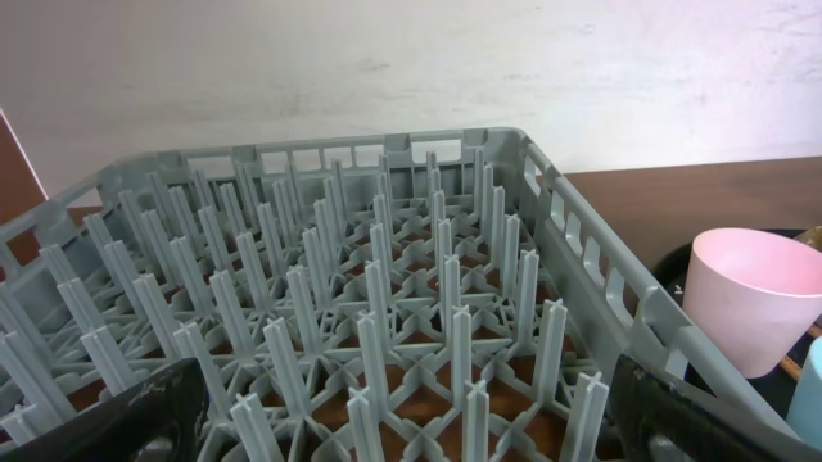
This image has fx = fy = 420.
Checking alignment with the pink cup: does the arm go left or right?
Right!

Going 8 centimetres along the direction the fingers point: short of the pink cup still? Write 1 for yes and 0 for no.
1

